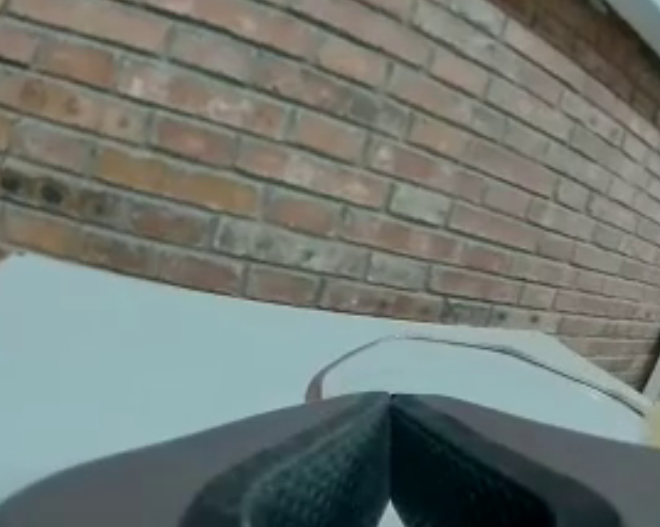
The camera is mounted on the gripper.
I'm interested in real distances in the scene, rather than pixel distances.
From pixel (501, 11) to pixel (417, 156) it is 30.8 cm.
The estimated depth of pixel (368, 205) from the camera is 56.4 cm.
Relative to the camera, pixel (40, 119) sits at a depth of 41.0 cm.
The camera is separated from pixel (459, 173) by 58.8 cm.
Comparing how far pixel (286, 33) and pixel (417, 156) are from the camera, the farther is pixel (417, 156).
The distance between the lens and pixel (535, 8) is 51.7 cm.
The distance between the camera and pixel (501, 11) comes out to 50.6 cm.
